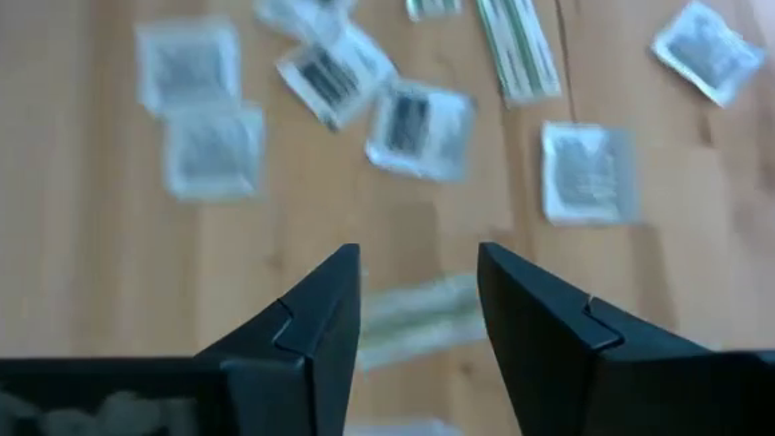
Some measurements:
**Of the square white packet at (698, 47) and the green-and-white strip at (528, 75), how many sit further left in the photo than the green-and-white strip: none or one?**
None

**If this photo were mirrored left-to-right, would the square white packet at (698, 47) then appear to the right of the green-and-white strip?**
No

